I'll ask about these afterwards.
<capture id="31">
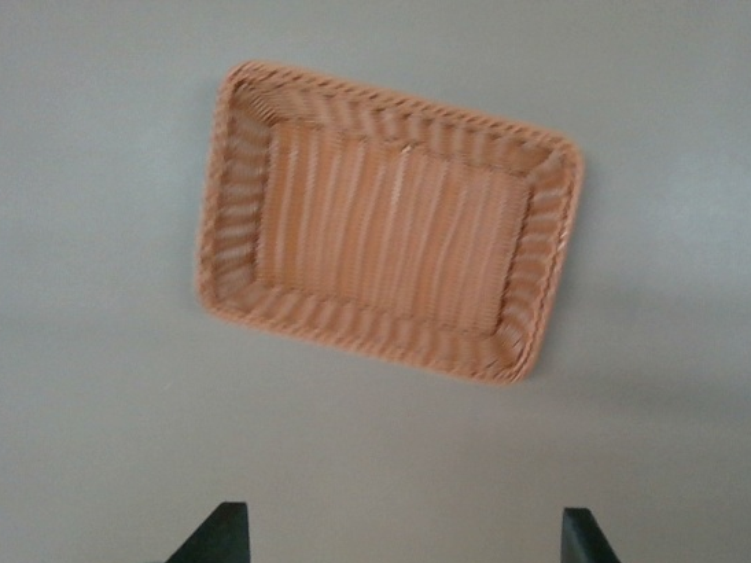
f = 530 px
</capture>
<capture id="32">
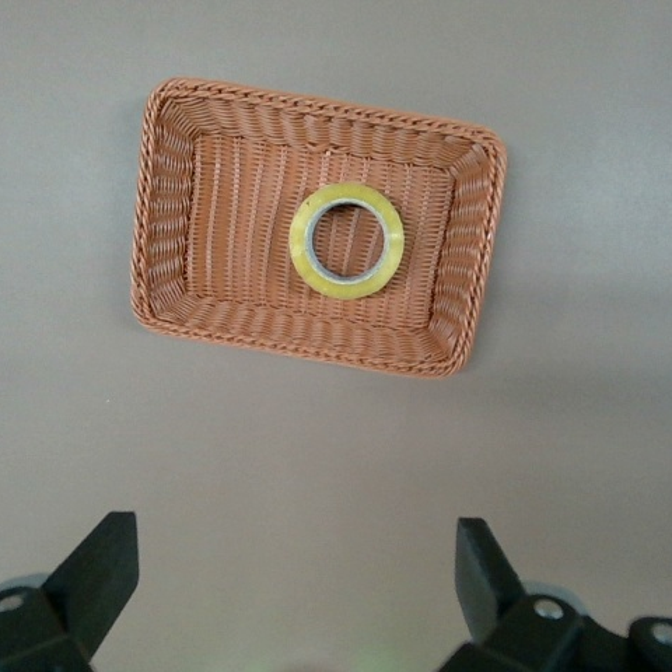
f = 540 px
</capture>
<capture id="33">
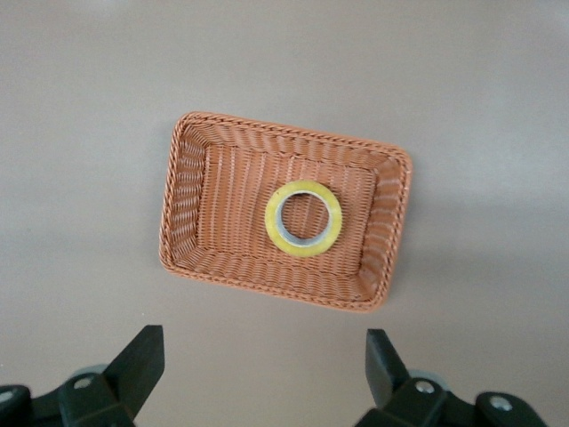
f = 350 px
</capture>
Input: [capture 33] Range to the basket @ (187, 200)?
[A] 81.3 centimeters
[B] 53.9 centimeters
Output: B
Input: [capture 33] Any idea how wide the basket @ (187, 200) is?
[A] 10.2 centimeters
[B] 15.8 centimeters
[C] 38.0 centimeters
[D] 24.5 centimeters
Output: D
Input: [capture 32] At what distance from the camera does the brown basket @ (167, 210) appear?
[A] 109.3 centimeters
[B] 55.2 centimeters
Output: B
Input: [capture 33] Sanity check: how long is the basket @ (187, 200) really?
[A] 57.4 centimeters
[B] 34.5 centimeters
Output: B
